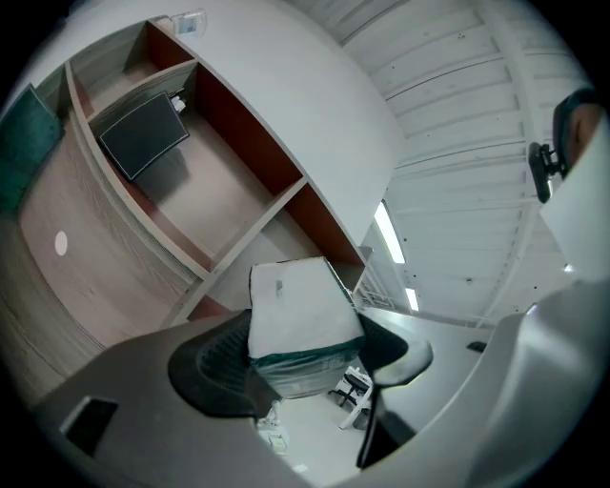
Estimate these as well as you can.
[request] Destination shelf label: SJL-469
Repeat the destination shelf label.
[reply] The destination shelf label is SJL-469.
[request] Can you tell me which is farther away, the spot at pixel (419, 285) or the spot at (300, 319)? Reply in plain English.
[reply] The spot at pixel (419, 285) is further.
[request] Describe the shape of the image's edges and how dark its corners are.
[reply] Rounded fisheye view with black corners.
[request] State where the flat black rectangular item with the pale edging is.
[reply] It is in one of the compartments of the wooden shelf unit.
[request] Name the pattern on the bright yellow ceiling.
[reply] The ceiling is white, not yellow.
